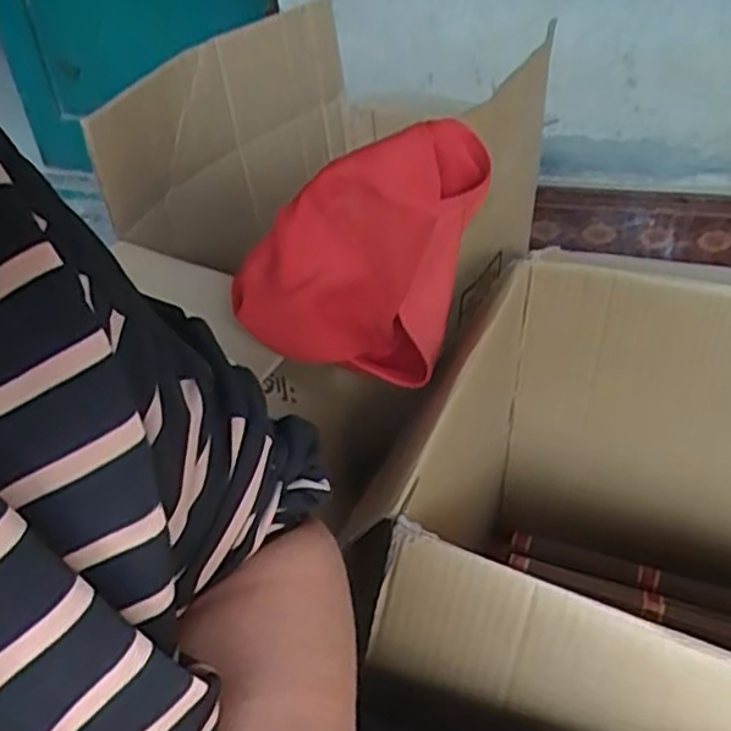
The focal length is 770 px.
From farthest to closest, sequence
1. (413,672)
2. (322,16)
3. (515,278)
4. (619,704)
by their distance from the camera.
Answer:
(322,16) > (515,278) > (413,672) > (619,704)

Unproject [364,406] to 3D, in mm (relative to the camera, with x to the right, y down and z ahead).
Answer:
(-1, 38, 707)

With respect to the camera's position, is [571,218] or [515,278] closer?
[515,278]

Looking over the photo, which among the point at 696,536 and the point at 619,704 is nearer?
the point at 619,704

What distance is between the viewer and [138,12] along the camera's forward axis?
1.129 metres

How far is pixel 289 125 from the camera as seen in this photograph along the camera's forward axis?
1.040m

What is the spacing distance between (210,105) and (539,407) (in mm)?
531

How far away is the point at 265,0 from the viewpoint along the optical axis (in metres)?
1.276

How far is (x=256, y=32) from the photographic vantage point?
101.6cm

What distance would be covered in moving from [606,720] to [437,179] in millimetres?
401

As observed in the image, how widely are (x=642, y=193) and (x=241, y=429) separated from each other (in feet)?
3.665

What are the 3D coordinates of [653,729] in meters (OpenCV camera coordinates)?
(0.157, 0.198, 0.419)

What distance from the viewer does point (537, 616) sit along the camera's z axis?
1.420 ft

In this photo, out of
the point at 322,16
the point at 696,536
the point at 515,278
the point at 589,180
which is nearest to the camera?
the point at 515,278

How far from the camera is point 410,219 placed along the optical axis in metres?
0.580

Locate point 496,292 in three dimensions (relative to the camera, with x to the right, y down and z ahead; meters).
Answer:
(0.120, -0.066, 0.703)

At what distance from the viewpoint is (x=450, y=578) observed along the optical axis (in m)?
0.457

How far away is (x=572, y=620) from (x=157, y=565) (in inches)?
12.02

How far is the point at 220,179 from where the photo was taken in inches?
38.52

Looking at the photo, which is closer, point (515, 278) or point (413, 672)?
point (413, 672)

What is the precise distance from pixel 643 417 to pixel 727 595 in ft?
0.695

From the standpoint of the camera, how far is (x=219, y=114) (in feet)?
3.044

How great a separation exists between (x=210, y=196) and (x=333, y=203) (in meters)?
0.470
